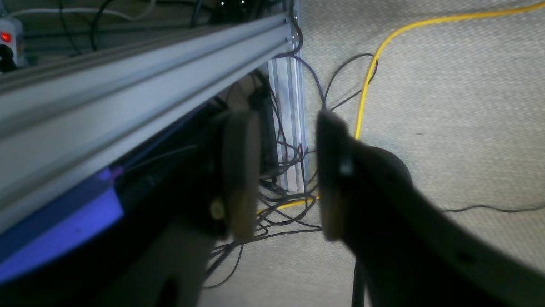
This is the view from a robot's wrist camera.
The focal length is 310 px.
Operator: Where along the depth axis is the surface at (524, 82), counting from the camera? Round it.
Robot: The camera is 54 centimetres from the surface at (524, 82).
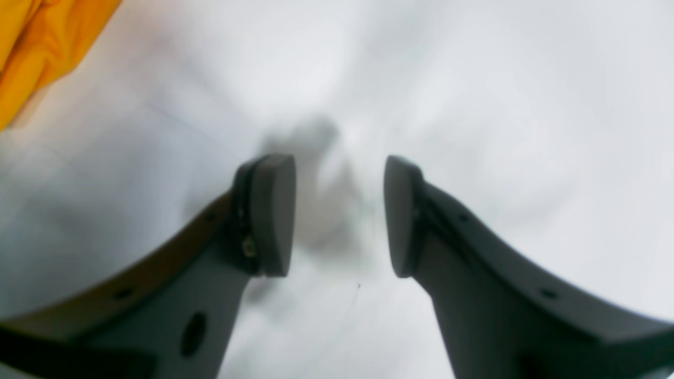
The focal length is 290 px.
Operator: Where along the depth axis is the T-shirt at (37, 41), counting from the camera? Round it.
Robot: The camera is 13 centimetres from the T-shirt at (37, 41).
